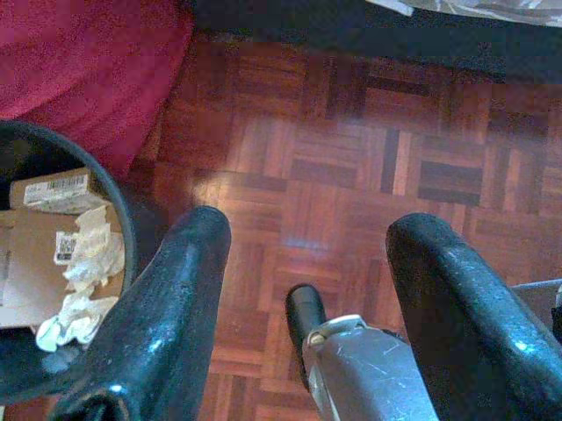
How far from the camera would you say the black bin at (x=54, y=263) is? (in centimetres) The black bin at (x=54, y=263) sits about 52 cm away.
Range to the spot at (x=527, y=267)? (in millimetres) It's about 691 mm away.
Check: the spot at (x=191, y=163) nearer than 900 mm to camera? yes
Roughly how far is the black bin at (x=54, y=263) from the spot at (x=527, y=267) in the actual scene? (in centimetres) Straight line: 83 cm.
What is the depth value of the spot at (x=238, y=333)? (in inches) I'd estimate 26 in.
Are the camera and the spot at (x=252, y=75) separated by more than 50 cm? yes
